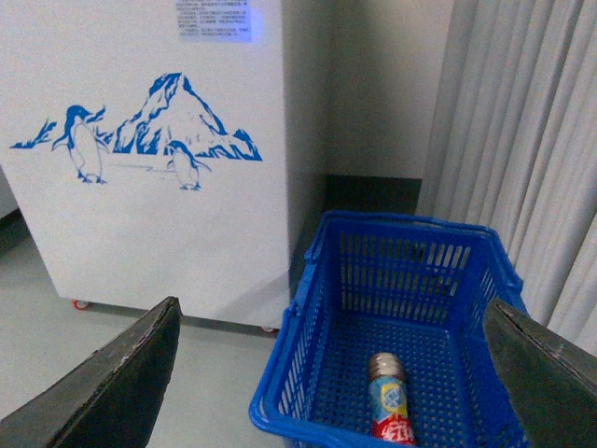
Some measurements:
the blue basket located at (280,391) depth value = 41.7 centimetres.
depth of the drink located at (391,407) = 56.8 centimetres.
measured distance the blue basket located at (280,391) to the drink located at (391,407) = 24.1 centimetres.
